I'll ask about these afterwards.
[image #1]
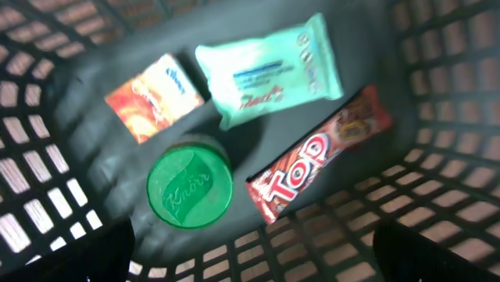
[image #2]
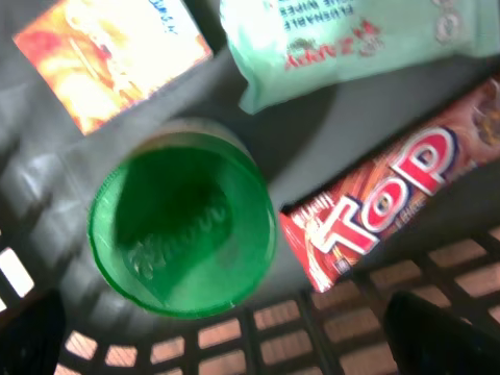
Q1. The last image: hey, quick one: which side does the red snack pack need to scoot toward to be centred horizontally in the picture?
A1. left

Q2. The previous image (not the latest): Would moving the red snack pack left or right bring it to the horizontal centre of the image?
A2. left

